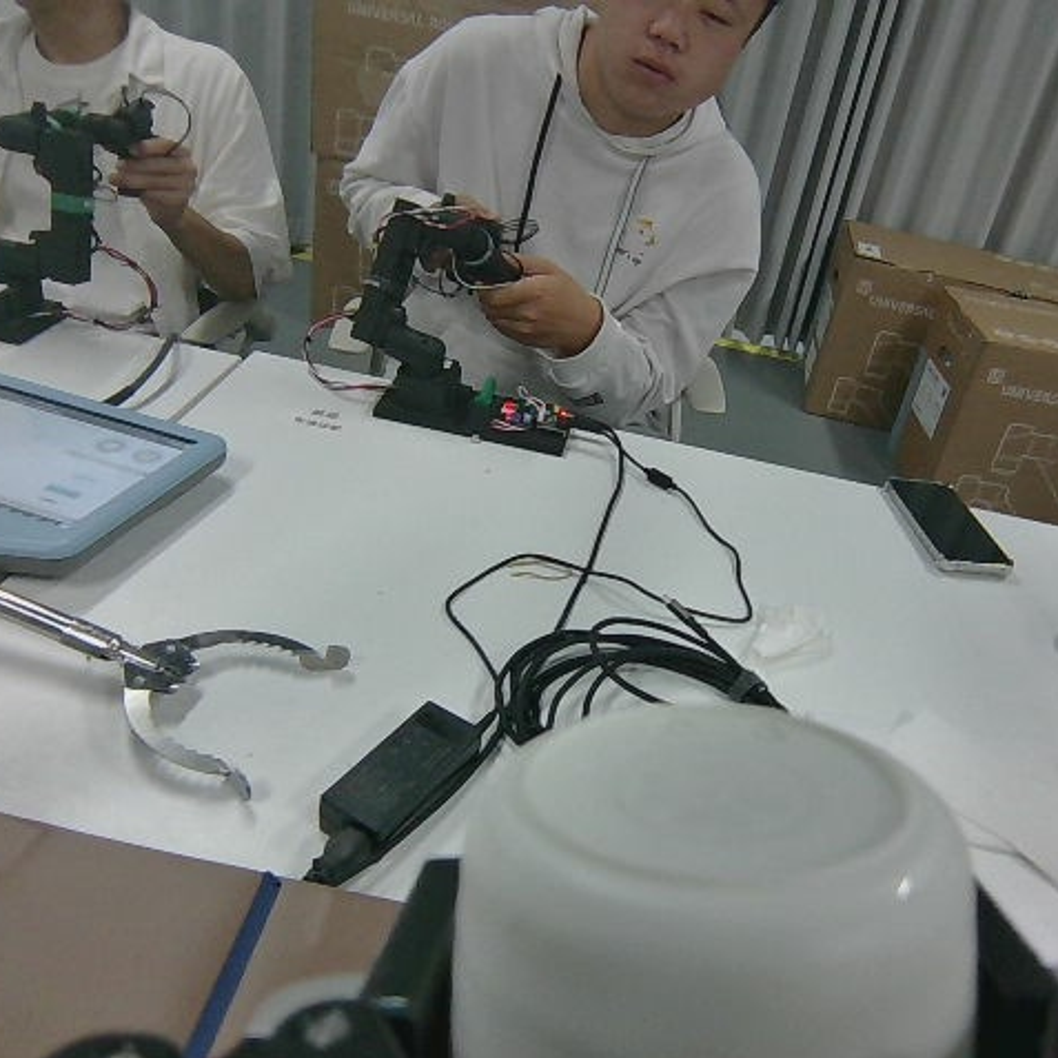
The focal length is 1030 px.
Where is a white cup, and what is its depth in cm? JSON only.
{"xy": [713, 886], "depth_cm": 10.1}
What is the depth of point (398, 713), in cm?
71.0
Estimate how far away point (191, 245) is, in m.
1.364
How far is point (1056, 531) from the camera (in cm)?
111.0
